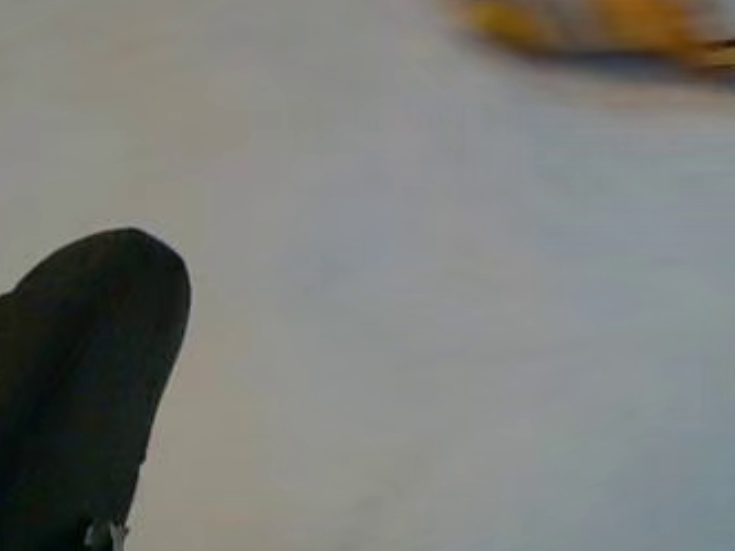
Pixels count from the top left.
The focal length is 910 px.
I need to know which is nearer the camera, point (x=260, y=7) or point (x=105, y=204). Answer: point (x=105, y=204)
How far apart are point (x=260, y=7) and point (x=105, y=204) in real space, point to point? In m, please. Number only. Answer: 0.201
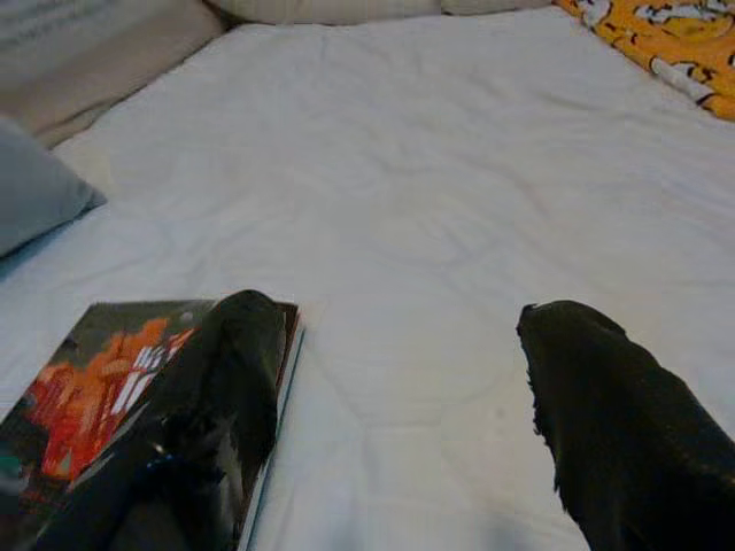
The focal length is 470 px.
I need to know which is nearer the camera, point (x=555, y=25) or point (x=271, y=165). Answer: point (x=271, y=165)
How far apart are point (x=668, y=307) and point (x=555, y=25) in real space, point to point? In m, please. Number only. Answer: 0.699
